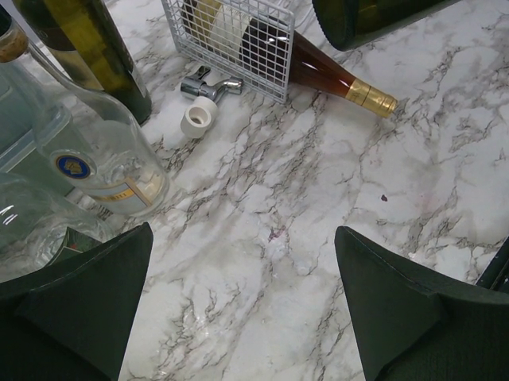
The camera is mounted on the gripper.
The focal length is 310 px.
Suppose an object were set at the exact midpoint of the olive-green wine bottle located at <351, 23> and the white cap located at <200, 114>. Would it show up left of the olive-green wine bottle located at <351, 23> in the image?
yes
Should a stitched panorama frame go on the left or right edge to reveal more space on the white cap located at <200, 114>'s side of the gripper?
left
